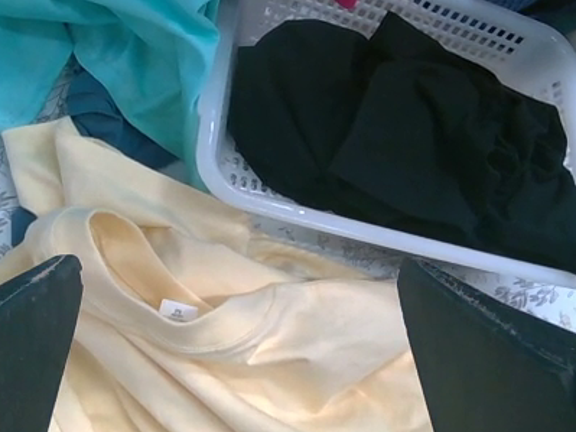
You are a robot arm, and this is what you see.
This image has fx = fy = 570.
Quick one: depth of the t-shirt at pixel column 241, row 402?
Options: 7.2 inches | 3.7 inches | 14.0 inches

14.0 inches

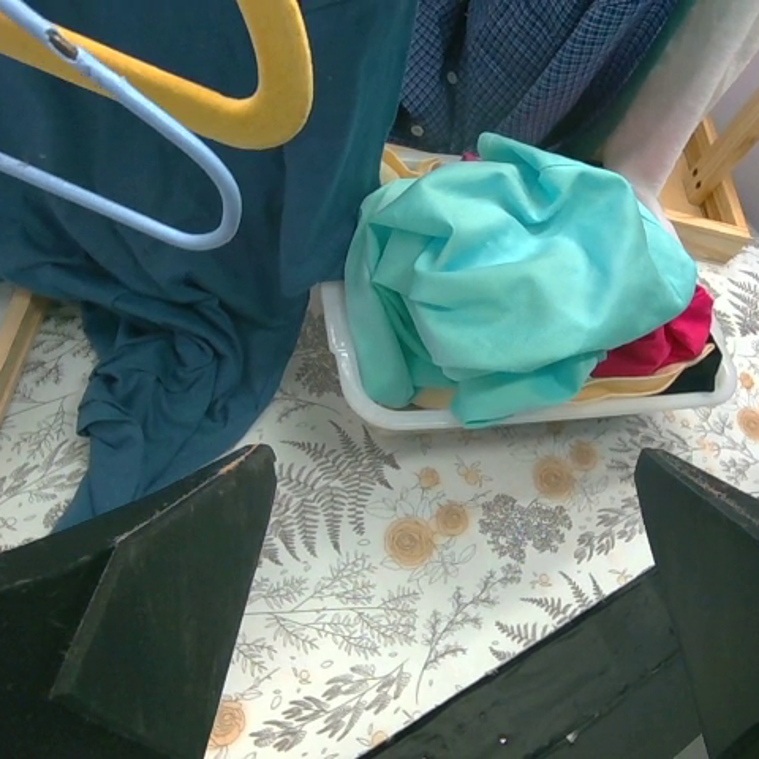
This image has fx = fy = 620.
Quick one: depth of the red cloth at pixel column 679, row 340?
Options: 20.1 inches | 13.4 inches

20.1 inches

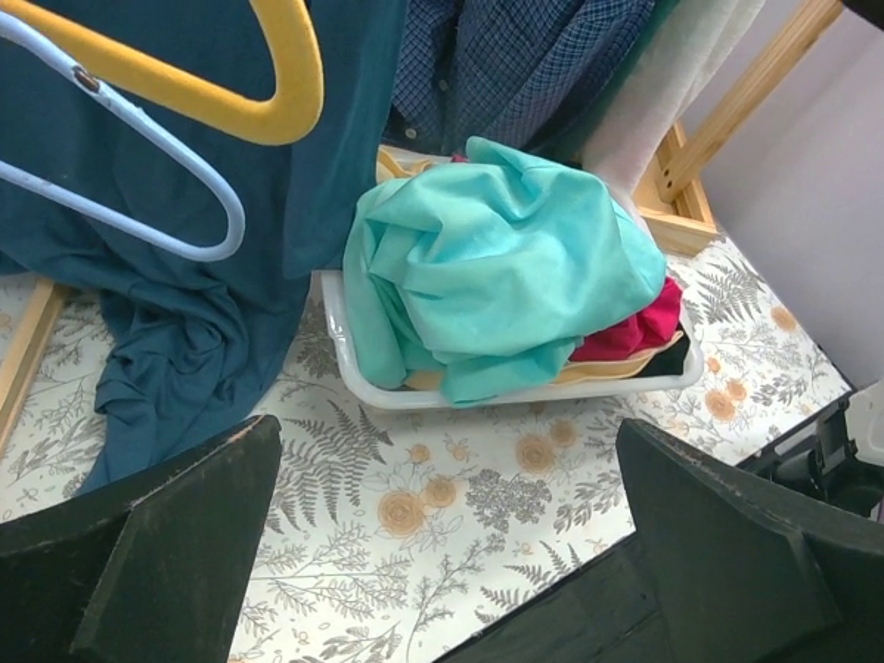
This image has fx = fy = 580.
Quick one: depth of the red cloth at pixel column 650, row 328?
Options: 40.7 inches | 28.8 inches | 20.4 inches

20.4 inches

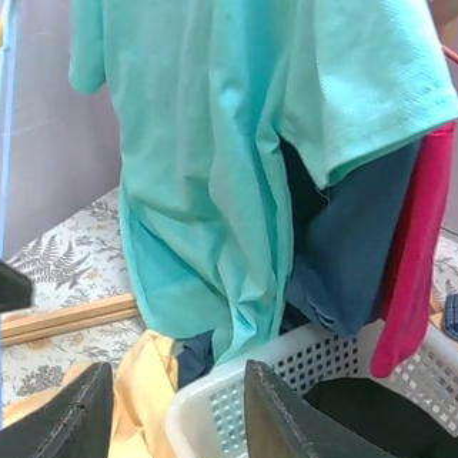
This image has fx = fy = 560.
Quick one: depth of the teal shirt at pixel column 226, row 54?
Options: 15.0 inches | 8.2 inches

15.0 inches

